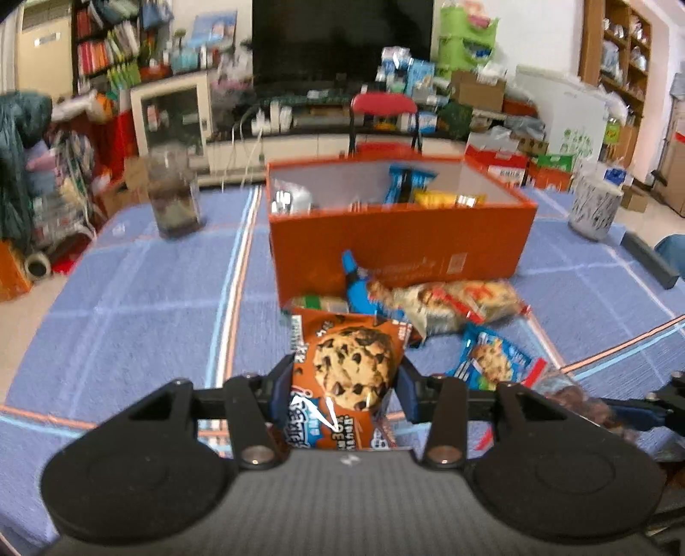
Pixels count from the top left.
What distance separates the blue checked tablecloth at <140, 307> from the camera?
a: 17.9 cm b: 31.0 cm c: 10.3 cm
b: 31.0 cm

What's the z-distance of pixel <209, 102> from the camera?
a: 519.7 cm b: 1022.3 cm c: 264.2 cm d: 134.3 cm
d: 134.3 cm

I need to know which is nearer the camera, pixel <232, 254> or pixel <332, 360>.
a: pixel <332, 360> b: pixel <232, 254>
a: pixel <332, 360>

